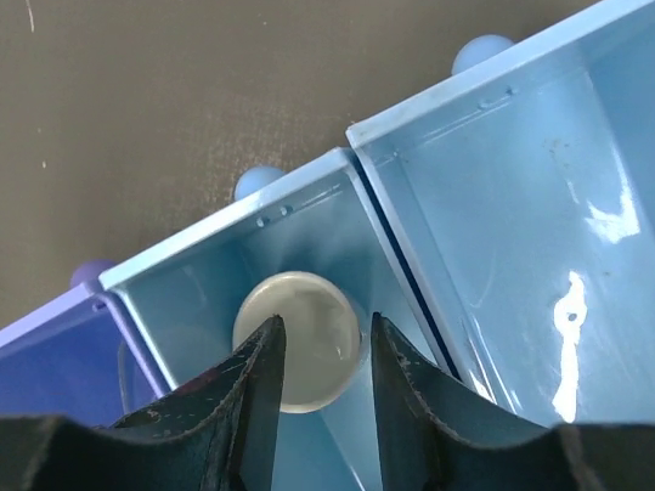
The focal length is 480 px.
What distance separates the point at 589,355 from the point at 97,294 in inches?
6.48

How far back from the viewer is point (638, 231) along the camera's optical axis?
0.158 m

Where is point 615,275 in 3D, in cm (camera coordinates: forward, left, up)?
(16.2, -10.1, -1.0)

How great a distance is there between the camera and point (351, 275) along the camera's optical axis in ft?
0.611

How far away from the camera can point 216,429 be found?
0.228ft

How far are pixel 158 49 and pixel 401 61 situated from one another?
9.6cm

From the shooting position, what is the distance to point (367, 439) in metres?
0.198

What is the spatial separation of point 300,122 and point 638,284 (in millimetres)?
134

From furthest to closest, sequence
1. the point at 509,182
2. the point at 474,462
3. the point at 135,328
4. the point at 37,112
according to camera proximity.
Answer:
the point at 37,112
the point at 509,182
the point at 135,328
the point at 474,462

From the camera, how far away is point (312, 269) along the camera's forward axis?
0.190 metres

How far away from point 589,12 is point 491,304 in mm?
110

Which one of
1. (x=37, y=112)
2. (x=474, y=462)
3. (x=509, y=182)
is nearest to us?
(x=474, y=462)

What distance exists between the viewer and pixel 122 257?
0.696ft

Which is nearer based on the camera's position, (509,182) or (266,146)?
(509,182)

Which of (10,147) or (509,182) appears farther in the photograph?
(10,147)

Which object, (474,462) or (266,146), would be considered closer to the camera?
(474,462)

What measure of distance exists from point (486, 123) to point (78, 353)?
19.2 cm

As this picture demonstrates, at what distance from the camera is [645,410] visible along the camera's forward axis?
0.549 ft

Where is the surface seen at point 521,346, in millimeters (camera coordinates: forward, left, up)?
(175, -73, -38)

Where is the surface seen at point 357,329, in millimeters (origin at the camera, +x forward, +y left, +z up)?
(150, -10, -27)

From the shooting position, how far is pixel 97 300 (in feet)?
0.441

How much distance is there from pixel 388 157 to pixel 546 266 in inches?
2.71

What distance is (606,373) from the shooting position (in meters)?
0.168
